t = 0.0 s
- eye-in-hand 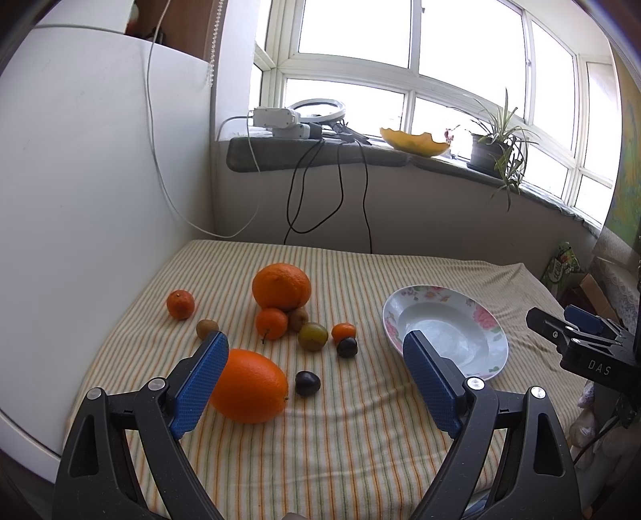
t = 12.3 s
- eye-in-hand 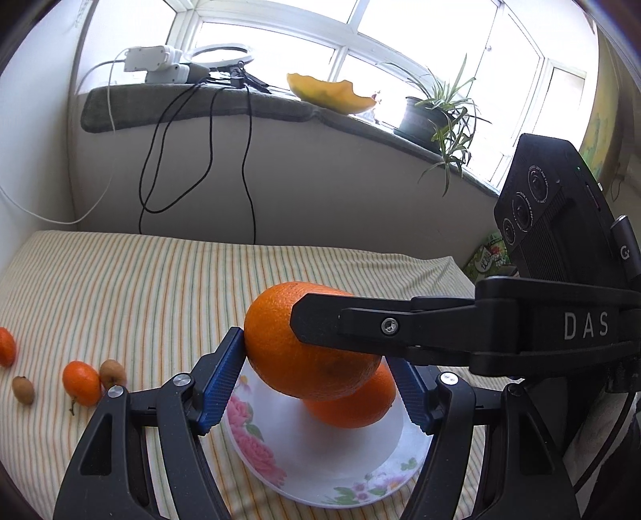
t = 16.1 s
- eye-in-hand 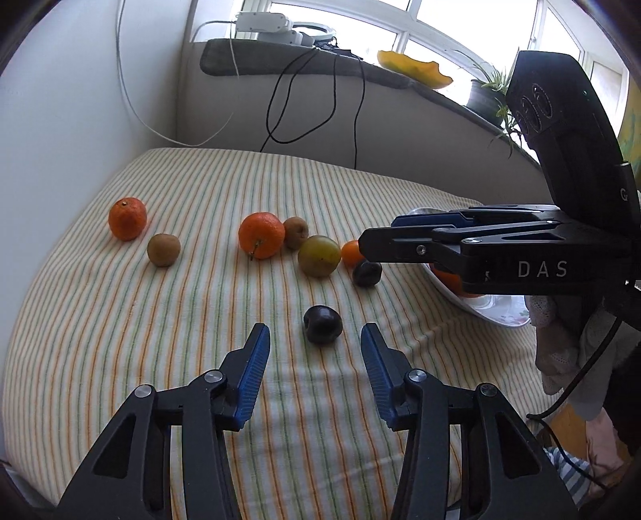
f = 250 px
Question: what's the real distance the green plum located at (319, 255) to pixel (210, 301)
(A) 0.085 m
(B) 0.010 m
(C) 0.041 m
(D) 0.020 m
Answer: A

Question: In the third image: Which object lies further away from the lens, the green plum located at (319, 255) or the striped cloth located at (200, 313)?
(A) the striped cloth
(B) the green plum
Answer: B

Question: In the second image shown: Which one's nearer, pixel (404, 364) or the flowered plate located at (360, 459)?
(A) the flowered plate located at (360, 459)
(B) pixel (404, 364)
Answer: B

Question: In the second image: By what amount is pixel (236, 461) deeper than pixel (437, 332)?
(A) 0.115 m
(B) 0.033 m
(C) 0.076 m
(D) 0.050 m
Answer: C

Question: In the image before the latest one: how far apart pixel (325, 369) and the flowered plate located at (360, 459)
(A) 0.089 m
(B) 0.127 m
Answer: B

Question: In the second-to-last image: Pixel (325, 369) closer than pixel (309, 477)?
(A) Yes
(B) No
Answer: A

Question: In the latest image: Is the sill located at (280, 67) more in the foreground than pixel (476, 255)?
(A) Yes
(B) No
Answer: B

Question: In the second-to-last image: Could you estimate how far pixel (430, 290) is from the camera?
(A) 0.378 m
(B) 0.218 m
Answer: A

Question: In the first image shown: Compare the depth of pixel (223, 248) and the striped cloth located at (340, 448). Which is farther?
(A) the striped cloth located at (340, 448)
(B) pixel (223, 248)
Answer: B

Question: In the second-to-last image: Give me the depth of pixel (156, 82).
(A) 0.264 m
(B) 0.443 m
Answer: A

